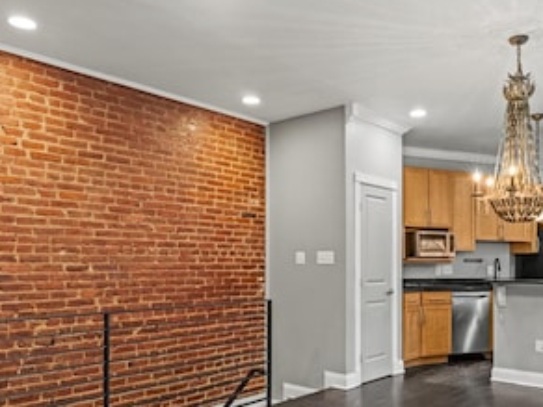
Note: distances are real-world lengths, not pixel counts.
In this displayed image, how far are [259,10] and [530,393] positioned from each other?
378 cm

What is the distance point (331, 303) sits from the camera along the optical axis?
16.3 ft

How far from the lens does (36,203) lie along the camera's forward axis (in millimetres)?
3966

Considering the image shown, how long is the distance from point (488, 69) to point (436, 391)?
9.06 ft

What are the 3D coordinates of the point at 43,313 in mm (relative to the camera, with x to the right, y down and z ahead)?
(-1596, 794, 3892)

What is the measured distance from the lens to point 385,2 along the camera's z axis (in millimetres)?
3135

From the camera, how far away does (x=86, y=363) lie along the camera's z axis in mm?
4082

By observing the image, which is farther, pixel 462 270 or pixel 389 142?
pixel 462 270

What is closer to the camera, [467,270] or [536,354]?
[536,354]

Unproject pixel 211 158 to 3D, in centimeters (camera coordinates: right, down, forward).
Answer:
(-54, -39, 515)

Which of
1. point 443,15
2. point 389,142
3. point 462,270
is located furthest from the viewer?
point 462,270

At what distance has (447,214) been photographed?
260 inches

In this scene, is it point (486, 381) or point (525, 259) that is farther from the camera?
point (525, 259)

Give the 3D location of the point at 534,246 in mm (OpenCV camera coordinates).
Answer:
(3799, 623, 7455)

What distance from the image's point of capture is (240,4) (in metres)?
3.22

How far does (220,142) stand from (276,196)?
0.79 meters

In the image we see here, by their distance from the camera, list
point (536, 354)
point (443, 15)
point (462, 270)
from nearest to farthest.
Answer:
point (443, 15) < point (536, 354) < point (462, 270)

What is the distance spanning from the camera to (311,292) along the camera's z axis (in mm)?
5150

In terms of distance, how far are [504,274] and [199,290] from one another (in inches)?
189

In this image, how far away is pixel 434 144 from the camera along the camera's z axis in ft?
22.0

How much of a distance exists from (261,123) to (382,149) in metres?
1.26

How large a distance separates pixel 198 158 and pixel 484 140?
3.55m

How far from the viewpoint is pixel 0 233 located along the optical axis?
3.78 metres
